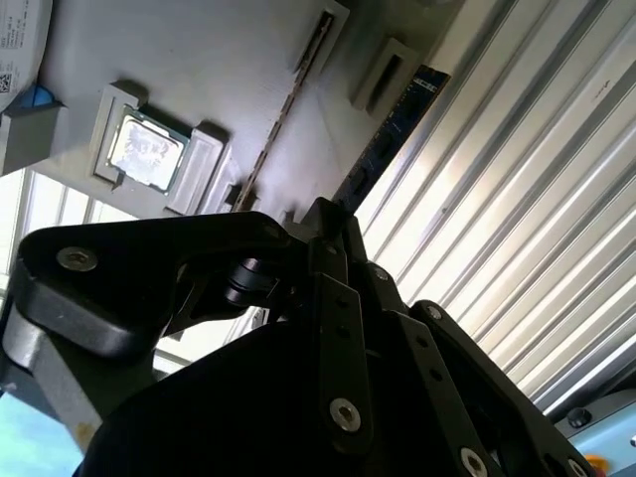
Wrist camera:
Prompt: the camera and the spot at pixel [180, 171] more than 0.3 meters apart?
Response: Nope

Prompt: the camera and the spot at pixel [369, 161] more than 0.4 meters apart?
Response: Nope

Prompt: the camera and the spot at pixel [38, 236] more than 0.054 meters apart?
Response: Yep

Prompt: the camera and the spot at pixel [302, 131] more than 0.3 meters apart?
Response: Nope

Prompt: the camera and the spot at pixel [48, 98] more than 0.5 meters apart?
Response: Nope

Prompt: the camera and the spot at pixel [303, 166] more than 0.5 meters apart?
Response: Nope

